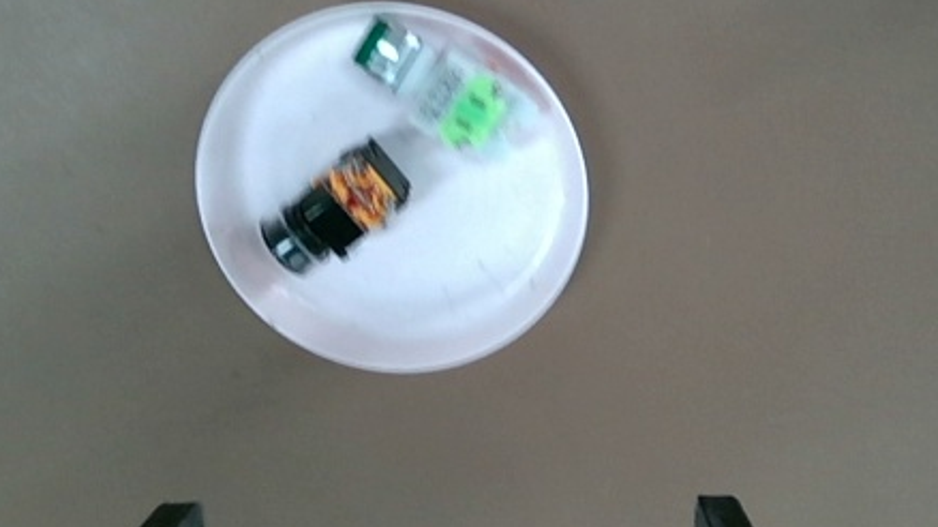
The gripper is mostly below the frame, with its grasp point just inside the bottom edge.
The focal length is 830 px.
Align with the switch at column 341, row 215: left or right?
My answer: left.
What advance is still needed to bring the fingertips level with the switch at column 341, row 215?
Around 22.2 cm to go.
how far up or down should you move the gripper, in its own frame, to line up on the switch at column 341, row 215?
Shift 3.8 cm up.
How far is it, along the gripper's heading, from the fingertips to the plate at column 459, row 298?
Approximately 26.7 cm.
